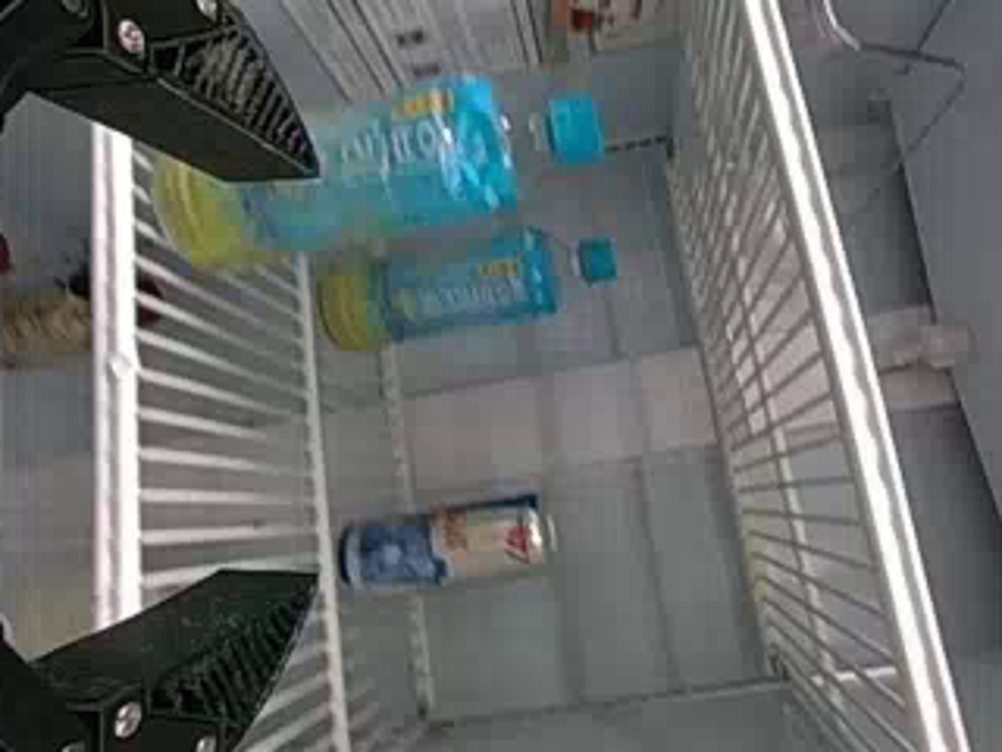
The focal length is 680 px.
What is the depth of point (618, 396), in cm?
58.7
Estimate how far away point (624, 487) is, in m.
0.581
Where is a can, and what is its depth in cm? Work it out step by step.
Location: (477, 540)
Edge pixels: (339, 563), (549, 530)
Size in pixels = sqrt((549 - 339)^2 + (563 - 530)^2) = 213 px
True size ≈ 13.3 cm
Depth = focal length * true size / size in pixels = 680 * 13.3 / 213 = 42.5 cm
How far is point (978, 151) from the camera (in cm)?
47.4
